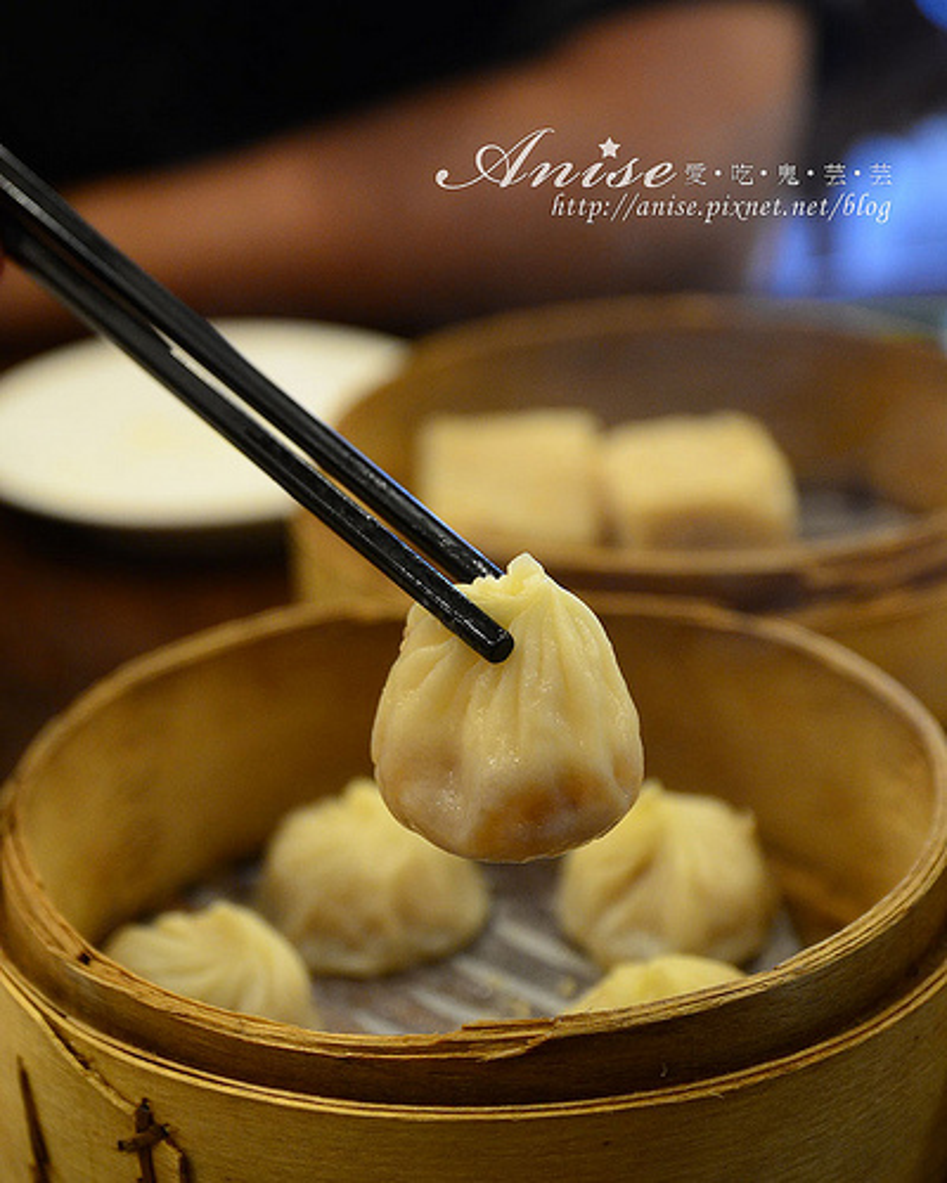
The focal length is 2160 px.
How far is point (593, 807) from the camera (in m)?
0.355
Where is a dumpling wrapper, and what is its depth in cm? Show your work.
Position in the image: (510, 727)
Edges: (472, 857), (552, 580)
Size in pixels = √((552 - 472)² + (857 - 580)²) = 288 px
Actual size ≈ 4.8 cm
Distance from the camera = focal length × actual size / size in pixels = 2160 × 4.8 / 288 = 36.0 cm
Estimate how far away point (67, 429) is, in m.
0.684
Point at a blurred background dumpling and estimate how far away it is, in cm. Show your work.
Position in the image: (671, 883)
Edges: (557, 900), (768, 867)
Size in pixels = √((768 - 557)² + (900 - 867)²) = 214 px
Actual size ≈ 4.5 cm
Distance from the camera = focal length × actual size / size in pixels = 2160 × 4.5 / 214 = 45.4 cm
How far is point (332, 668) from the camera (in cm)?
47.1
